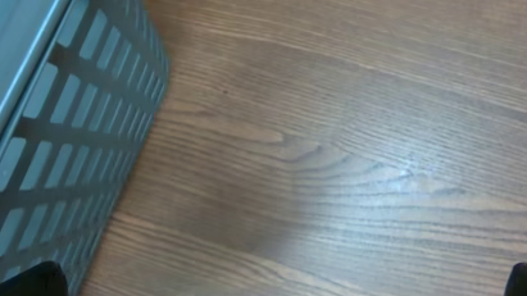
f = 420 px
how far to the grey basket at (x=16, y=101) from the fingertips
approx. 12.2 cm
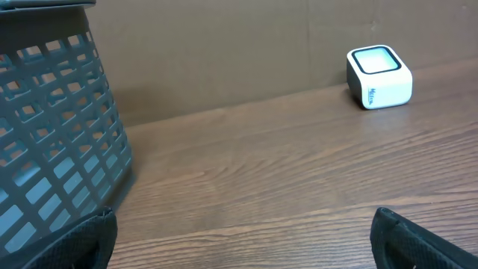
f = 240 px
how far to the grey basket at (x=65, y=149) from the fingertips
approx. 25.6 cm
